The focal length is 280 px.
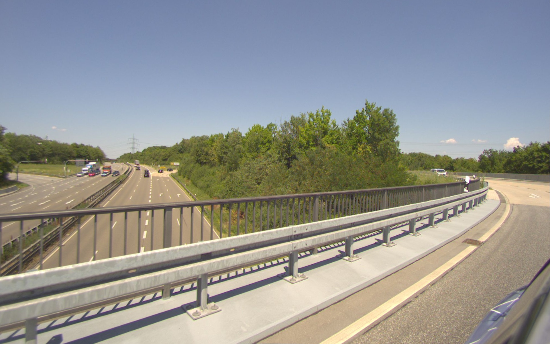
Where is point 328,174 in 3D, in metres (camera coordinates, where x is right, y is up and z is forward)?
(5.90, -0.59, 29.33)

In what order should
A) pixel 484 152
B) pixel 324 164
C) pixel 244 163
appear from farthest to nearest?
pixel 484 152
pixel 244 163
pixel 324 164

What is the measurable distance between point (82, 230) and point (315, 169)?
87.9 ft

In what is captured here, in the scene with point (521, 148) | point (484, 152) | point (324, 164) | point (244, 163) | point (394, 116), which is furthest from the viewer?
point (484, 152)

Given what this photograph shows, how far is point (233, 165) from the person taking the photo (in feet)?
206

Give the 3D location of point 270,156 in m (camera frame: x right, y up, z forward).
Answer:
(-0.19, 2.00, 47.07)

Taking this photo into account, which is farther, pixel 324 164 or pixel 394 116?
pixel 324 164

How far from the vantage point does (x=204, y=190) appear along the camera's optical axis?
65037 millimetres

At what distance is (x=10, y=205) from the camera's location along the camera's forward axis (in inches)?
1745

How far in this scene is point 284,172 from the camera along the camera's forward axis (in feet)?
130

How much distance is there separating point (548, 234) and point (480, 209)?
372cm

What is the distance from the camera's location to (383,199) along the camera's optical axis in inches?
253

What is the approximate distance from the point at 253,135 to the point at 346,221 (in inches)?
1559

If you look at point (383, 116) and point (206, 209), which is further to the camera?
point (206, 209)

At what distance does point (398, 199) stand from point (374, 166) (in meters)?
22.1

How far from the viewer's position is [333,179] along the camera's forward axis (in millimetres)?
32222

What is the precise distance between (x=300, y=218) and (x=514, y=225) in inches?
827

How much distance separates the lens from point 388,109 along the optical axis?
30.6 m

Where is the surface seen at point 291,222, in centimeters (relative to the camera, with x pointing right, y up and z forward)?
(209, -535, 2923)

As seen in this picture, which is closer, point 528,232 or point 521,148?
point 528,232

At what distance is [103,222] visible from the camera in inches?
1388

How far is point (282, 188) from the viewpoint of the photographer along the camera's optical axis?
111ft

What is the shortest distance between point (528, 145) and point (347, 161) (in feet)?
193
